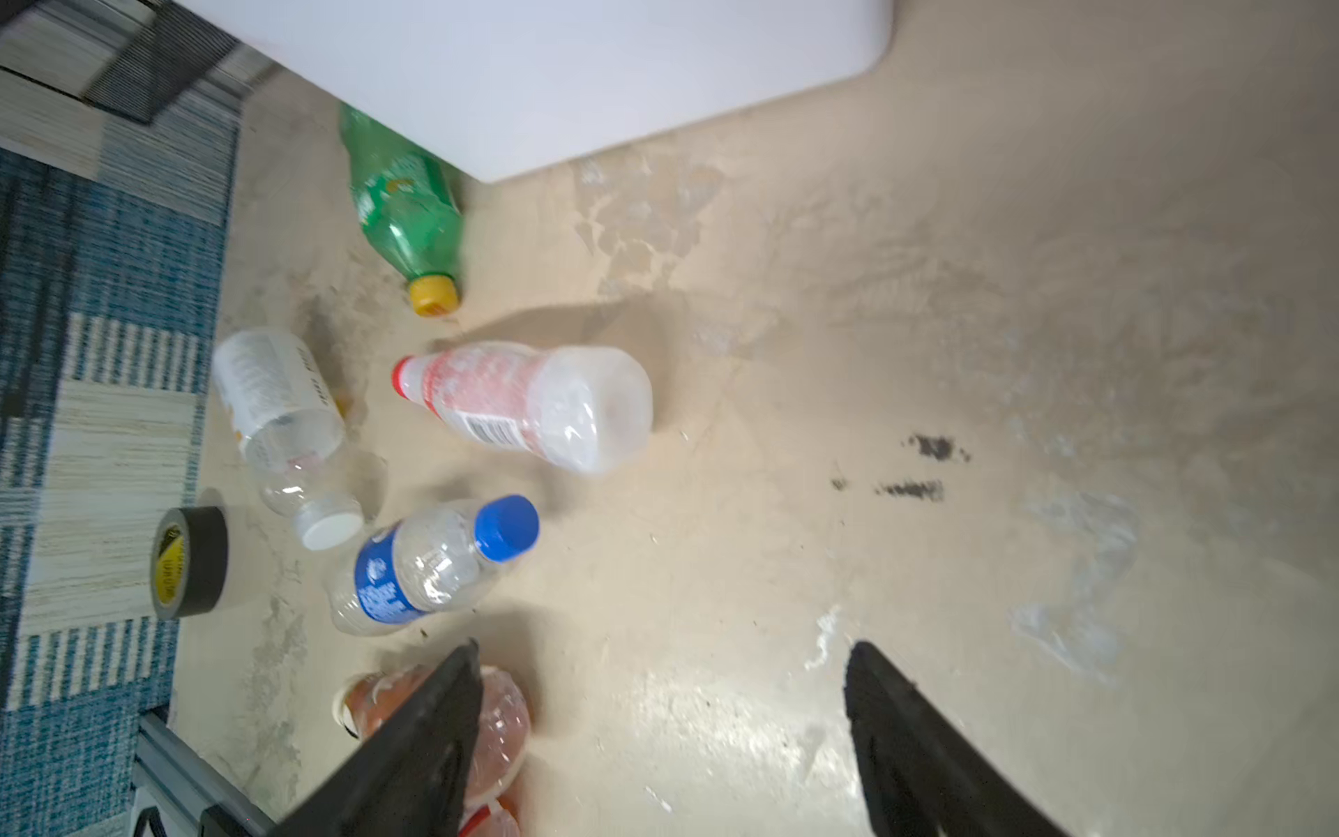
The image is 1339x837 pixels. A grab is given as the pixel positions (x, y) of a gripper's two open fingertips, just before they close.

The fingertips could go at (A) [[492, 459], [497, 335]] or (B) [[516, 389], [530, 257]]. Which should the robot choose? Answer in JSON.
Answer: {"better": "A", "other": "finger_hits_object"}

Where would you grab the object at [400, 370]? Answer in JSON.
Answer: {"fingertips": [[487, 459], [505, 329]]}

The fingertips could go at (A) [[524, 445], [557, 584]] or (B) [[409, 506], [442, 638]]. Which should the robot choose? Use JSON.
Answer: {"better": "B", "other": "off_balance"}

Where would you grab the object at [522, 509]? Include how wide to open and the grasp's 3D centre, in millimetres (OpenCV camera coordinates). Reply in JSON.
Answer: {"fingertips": [[432, 499], [452, 632]], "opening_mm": 75, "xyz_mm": [-132, 84, 282]}

